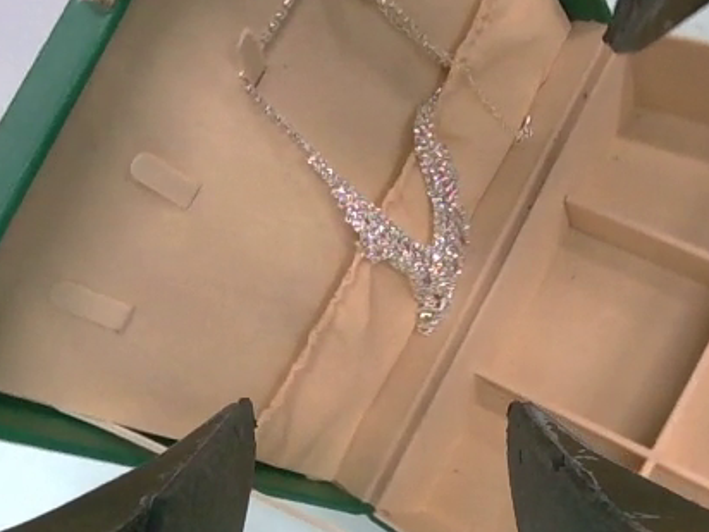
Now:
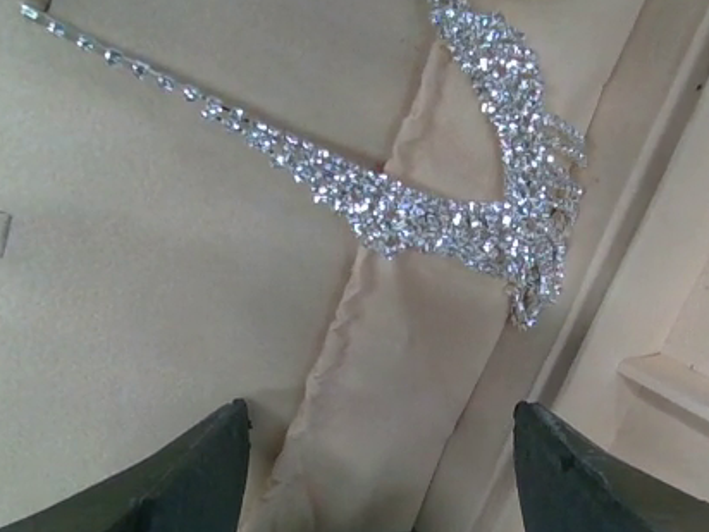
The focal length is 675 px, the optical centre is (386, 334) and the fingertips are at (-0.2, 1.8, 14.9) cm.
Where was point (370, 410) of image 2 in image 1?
[338, 363]
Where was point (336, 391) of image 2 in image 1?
[323, 345]
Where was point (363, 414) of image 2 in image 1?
[334, 365]
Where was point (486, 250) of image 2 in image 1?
[421, 271]
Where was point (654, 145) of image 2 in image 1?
[505, 236]
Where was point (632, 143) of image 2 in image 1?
[492, 235]
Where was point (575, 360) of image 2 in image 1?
[454, 360]
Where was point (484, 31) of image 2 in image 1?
[438, 152]
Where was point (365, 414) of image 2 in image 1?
[335, 365]
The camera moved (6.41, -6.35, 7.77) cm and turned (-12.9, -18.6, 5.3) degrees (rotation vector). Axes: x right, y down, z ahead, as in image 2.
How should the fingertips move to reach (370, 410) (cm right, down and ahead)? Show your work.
Match in image 1: (338, 363)
Lens distortion: small
Without the rotation = (338, 363) rotated by (12.9, 18.6, -5.3) degrees = (558, 201)
Shift in y = 201 - 410 = -209 px
Pixels from centre = 201 - 334 = -133 px
Depth = (focal length * move down - pixels from centre * move ahead) / shift = (675 * (-6.35) - (-133) * 7.77) / (-209) = (-4286.25 - (-1033.41)) / (-209) = -3252.84 / (-209) = 15.6 cm
Right of the camera = (x - centre x) * depth / focal length = (370 - 386) * 15.6 / 675 = -0.4 cm
Down from the camera = (y - centre y) * depth / focal length = (410 - 334) * 15.6 / 675 = 1.8 cm
From the fingertips = (right, down, depth) - fingertips = (-0.4, 1.8, 15.6) - (-0.2, 1.8, 14.9) = (-0.2, 0.0, 0.7) cm
Would closing now pinch that exact spot? yes
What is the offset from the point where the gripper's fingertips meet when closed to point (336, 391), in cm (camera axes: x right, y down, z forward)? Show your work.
Match in image 1: (323, 345)
Lens distortion: small
Without the rotation = (323, 345) rotated by (12.9, 18.6, -5.3) degrees = (541, 184)
Shift in y = 184 - 391 = -207 px
Pixels from centre = 184 - 334 = -150 px
Depth = (focal length * move down - pixels from centre * move ahead) / shift = (675 * (-6.35) - (-150) * 7.77) / (-207) = (-4286.25 - (-1165.5)) / (-207) = -3120.75 / (-207) = 15.1 cm
Right of the camera = (x - centre x) * depth / focal length = (336 - 386) * 15.1 / 675 = -1.1 cm
Down from the camera = (y - centre y) * depth / focal length = (391 - 334) * 15.1 / 675 = 1.3 cm
From the fingertips = (right, down, depth) - fingertips = (-1.1, 1.3, 15.1) - (-0.2, 1.8, 14.9) = (-0.9, -0.5, 0.2) cm
Would closing now pinch that exact spot? yes
